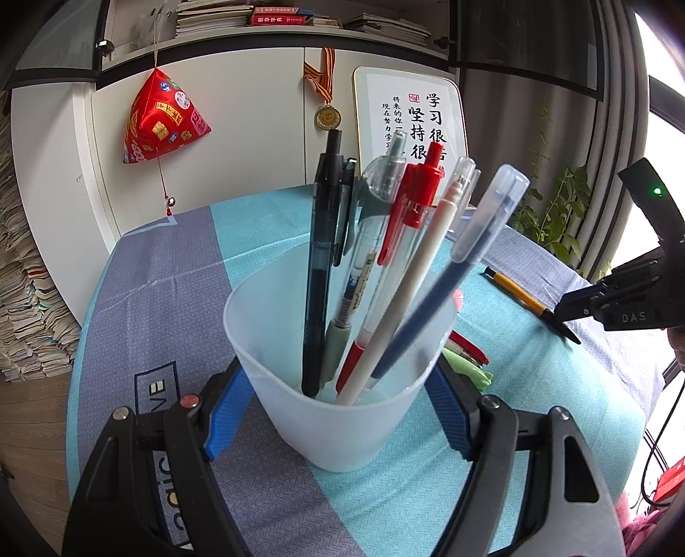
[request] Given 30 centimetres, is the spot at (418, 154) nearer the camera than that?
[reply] No
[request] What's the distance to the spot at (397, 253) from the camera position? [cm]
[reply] Close to 9.4 centimetres.
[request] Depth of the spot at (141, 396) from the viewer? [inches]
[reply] That's 5.1 inches.
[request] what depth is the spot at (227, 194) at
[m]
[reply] About 0.573 metres.
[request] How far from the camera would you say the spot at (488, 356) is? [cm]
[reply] The camera is 17.3 centimetres from the spot at (488, 356).
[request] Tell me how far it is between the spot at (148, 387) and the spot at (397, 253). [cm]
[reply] Around 18.6 centimetres, point to point.
